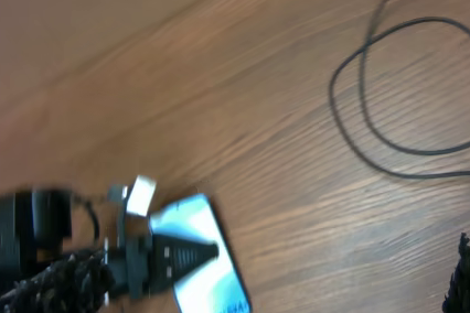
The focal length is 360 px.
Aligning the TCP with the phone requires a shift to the left.
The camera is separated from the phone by 43.1 centimeters.
